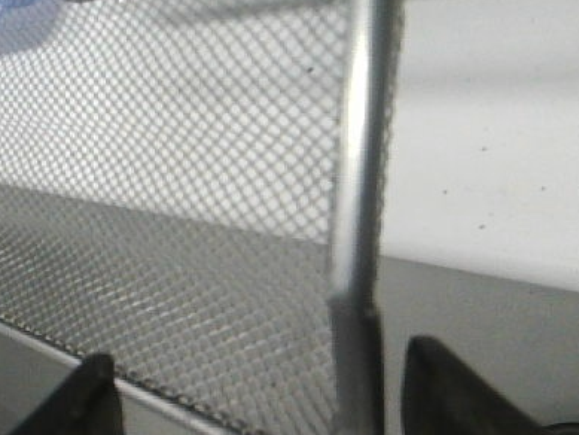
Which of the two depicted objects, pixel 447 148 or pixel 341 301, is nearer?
pixel 341 301

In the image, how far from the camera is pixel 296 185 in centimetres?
27.5

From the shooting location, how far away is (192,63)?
32.1 cm

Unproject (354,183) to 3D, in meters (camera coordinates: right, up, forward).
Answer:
(0.008, 0.004, 0.096)

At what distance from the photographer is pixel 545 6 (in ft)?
0.695

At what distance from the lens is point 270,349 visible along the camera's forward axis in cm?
19.3

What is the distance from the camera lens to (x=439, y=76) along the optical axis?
0.770 feet

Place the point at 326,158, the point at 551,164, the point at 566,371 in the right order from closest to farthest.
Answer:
the point at 551,164 < the point at 326,158 < the point at 566,371

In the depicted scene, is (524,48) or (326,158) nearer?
(524,48)

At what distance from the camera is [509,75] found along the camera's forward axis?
219mm

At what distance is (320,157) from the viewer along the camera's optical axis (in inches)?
10.41

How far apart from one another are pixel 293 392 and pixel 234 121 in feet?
0.523

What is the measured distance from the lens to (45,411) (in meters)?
0.093

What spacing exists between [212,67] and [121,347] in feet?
0.470

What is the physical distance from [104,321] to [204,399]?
0.075m

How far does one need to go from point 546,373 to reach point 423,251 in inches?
33.62

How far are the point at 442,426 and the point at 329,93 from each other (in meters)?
0.182

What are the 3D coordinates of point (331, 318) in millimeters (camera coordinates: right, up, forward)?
(6, -14, 104)

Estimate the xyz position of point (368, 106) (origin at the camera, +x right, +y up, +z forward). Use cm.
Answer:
(1.0, 1.4, 9.5)

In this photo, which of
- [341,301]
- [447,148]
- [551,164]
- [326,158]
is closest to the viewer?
[341,301]

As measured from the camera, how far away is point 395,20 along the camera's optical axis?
96 mm

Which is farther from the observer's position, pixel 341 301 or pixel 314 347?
pixel 314 347

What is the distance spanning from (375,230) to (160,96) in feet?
0.826
